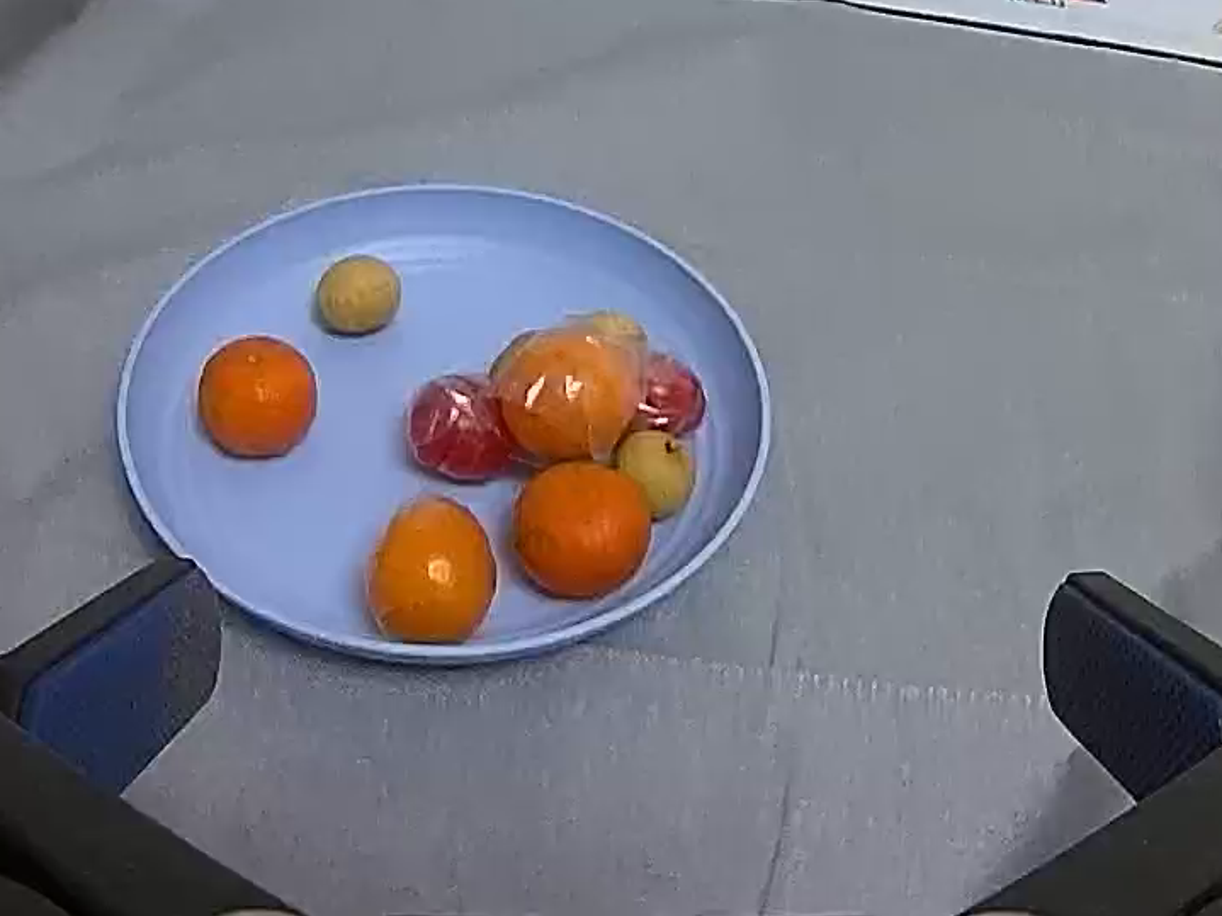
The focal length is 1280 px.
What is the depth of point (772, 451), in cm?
40.0
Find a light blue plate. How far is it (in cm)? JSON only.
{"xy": [476, 216], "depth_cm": 45.3}
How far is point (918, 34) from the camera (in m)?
0.617
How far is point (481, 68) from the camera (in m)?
0.563
